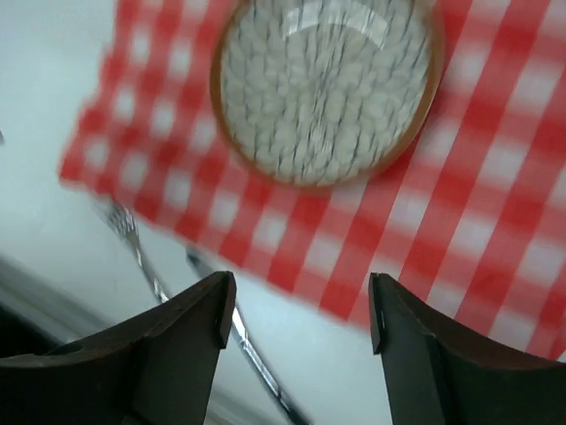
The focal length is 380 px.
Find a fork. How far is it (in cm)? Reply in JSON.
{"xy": [132, 245], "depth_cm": 44.2}
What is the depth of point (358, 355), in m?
0.368
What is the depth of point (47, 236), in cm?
48.1
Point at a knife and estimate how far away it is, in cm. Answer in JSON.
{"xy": [253, 362], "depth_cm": 40.1}
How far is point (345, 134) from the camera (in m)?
0.353
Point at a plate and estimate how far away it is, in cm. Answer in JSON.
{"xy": [326, 88], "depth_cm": 35.8}
